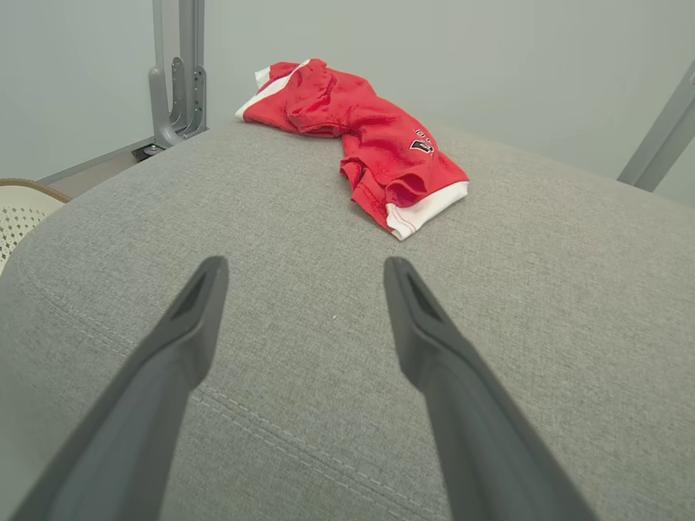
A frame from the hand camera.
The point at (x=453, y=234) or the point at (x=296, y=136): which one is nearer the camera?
point at (x=453, y=234)
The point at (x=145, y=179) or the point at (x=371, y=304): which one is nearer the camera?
point at (x=371, y=304)
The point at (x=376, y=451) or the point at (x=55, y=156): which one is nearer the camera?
point at (x=376, y=451)
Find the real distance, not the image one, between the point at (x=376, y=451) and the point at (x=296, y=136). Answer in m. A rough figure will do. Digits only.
0.32
